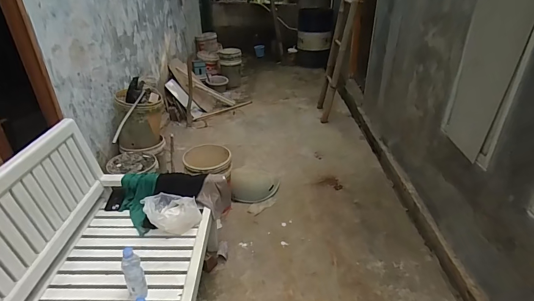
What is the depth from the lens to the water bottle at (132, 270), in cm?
117.1
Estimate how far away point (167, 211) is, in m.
1.477
